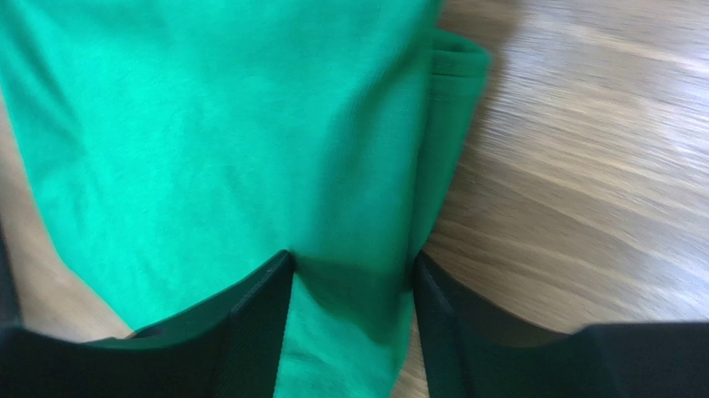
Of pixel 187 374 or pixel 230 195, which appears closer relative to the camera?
pixel 187 374

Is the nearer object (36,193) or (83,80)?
(83,80)

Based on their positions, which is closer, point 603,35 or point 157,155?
point 603,35

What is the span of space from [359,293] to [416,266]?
0.025 m

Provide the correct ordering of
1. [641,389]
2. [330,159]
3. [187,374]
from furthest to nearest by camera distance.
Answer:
1. [330,159]
2. [187,374]
3. [641,389]

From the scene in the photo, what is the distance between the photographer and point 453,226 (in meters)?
0.139

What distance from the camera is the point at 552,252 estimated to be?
0.123 metres

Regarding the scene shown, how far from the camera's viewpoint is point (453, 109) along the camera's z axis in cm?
12.1

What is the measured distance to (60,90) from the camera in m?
0.207

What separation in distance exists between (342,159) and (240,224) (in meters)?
0.063

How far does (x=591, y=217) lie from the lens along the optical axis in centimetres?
11.4

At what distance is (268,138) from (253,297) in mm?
70

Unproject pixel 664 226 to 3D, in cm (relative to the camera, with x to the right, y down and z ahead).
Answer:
(8.7, 0.8, 10.5)

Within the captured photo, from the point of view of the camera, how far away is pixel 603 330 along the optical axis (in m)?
0.032

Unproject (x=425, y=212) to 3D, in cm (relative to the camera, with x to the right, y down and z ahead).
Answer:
(2.5, 0.5, 13.5)

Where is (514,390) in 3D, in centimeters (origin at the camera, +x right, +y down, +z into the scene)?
(2.1, 2.5, 5.0)

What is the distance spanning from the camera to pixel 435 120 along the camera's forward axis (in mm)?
123

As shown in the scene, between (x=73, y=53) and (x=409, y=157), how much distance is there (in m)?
0.177

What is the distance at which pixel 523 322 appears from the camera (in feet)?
0.256

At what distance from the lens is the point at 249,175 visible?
0.157 m

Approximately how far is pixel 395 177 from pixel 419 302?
4.0 centimetres

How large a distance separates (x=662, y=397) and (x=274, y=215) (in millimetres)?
138

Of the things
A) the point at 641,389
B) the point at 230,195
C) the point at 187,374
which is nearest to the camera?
the point at 641,389
